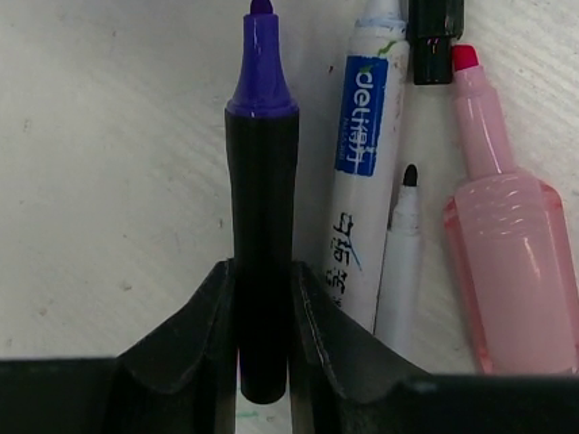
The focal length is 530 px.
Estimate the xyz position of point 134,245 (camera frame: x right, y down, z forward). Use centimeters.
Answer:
(-4.9, 0.9, 16.6)

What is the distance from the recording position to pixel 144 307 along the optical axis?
6.68 inches

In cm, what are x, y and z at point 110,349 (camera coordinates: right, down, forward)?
(-6.0, 4.4, 17.7)

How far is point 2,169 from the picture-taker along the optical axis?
0.173m

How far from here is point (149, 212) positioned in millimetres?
162

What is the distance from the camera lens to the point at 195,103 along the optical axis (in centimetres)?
15.0

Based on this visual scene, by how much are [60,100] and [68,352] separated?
0.280 ft

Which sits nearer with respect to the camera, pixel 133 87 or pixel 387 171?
pixel 387 171

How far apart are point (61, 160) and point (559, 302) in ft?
0.477

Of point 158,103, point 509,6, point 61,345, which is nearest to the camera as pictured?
point 509,6

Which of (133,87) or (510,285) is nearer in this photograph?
(510,285)

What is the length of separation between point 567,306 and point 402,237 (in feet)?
0.132

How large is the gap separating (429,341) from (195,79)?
0.097 meters

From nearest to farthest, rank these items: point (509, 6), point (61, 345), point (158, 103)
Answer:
1. point (509, 6)
2. point (158, 103)
3. point (61, 345)

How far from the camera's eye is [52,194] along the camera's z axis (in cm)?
17.0

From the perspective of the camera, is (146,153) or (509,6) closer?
(509,6)

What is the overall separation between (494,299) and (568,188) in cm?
3.3

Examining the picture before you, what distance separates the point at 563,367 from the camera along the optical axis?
12.7cm

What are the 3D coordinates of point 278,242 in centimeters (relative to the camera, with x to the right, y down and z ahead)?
(-0.3, 0.6, 12.0)

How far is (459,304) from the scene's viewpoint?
14.3 cm

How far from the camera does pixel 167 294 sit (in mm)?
166

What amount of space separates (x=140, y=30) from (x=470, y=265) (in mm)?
110

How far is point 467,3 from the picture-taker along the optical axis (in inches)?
4.96
